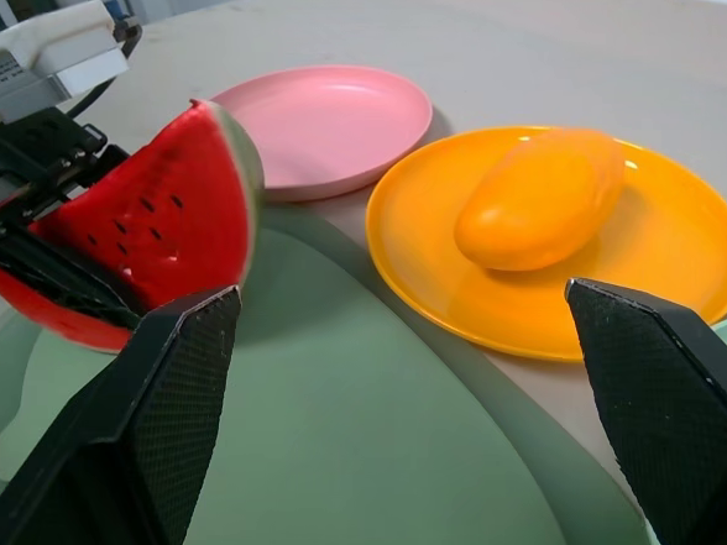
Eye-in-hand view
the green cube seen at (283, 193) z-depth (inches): can't see any green cube
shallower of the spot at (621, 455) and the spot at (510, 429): spot at (621, 455)
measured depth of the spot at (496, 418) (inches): 8
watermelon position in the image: (156, 237)
